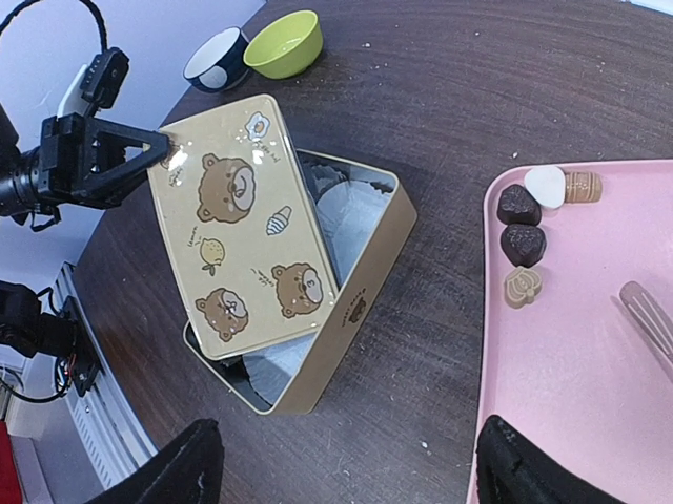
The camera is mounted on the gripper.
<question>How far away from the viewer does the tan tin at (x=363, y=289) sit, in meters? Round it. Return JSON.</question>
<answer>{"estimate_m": 0.25}</answer>
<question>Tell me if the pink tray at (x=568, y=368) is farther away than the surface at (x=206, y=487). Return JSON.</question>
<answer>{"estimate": true}</answer>
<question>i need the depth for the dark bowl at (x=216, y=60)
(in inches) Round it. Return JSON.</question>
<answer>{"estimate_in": 17}</answer>
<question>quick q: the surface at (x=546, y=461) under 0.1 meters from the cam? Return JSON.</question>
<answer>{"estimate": true}</answer>
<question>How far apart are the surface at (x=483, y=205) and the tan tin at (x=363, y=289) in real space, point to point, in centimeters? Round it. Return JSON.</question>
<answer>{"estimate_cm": 11}</answer>
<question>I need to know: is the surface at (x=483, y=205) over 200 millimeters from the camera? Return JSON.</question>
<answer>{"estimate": true}</answer>
